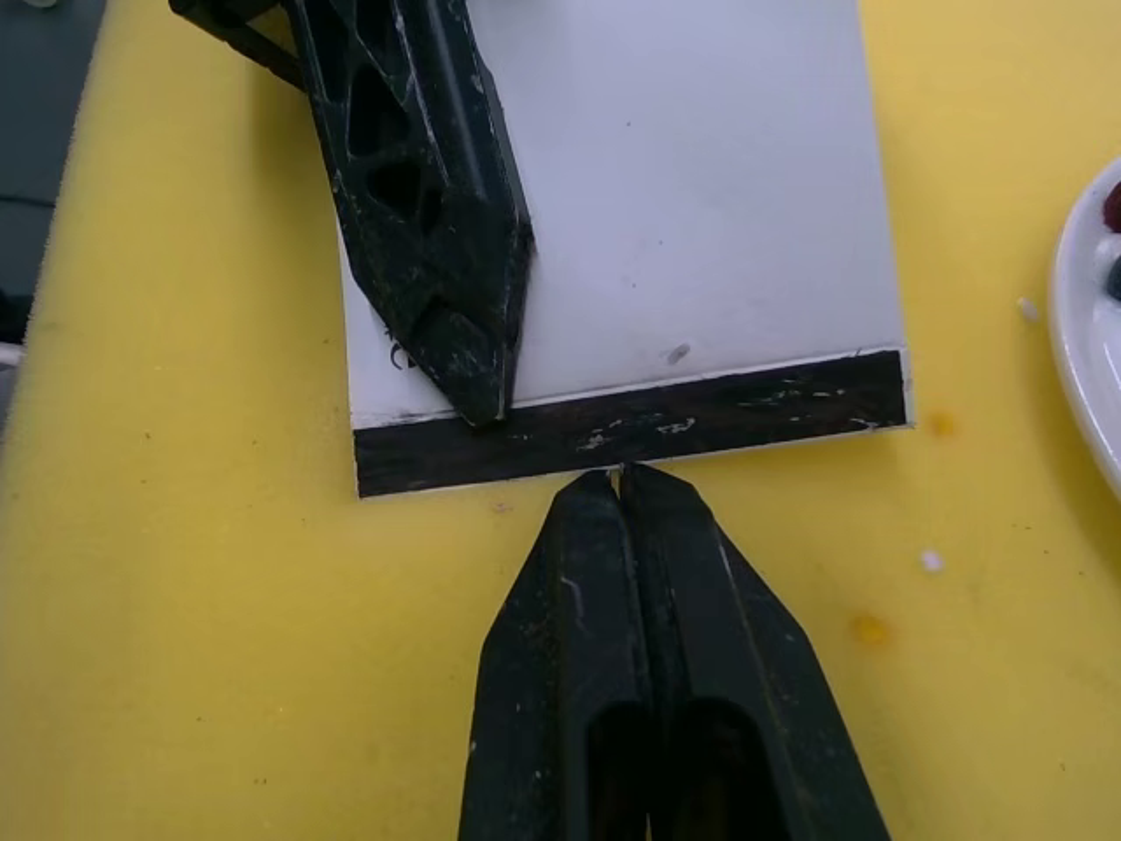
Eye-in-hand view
<question>If the black striking strip were pushed to the left in the image, would it end up nearer the photo's centre?</question>
<answer>yes</answer>
<question>If one sentence says the black striking strip is not left of centre and another says the black striking strip is not right of centre, which sentence is wrong, the second or the first?</question>
<answer>the second</answer>
<question>Gust hitting the small white plate located at (1083, 314) on its outward-facing side: would it move left or right in the photo?</question>
<answer>left</answer>
